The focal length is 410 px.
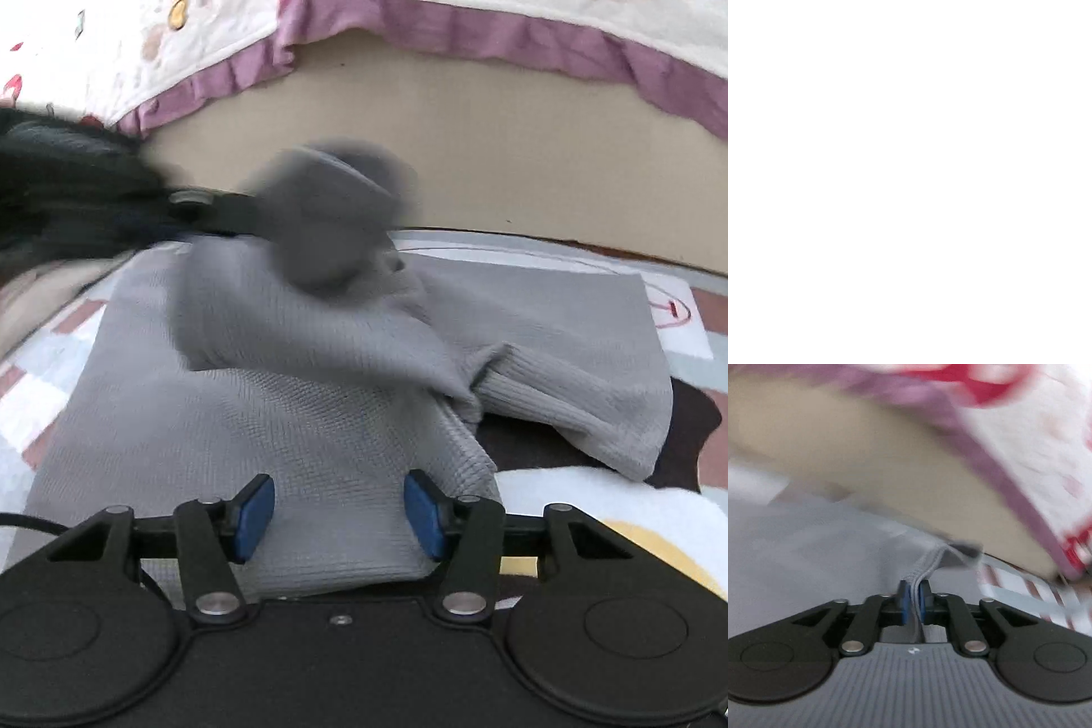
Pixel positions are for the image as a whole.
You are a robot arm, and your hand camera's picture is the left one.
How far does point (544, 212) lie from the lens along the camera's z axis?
32.3cm

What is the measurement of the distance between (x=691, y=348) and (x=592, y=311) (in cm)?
7.4

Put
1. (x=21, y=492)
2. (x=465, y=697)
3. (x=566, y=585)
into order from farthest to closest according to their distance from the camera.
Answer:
(x=21, y=492)
(x=566, y=585)
(x=465, y=697)

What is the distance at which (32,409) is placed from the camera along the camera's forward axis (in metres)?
0.29

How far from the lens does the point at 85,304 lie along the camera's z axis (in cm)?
45.1

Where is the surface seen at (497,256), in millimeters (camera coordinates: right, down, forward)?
(110, -90, 325)

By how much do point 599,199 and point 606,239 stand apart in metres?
0.04

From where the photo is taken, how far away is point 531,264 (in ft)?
1.00

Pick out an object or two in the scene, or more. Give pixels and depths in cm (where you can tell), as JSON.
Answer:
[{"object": "beige panel", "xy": [513, 140], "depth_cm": 29.6}, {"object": "purple frill", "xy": [458, 27]}, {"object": "ribbed sleeve cuff", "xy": [570, 391], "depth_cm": 16.8}, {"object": "grey knit garment", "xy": [289, 404]}, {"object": "dark cloth", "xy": [692, 437], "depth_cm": 15.8}]

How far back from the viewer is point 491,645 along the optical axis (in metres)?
0.05

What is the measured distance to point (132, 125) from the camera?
1.454 feet

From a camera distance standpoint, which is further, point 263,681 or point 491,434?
point 491,434

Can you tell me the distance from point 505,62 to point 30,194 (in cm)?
32.6

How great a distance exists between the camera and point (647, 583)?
0.179ft

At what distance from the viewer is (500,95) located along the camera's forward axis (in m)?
0.28

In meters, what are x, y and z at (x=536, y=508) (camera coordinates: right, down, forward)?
(0.070, 0.058, 0.152)

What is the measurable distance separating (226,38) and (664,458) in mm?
510

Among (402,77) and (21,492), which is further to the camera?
(402,77)
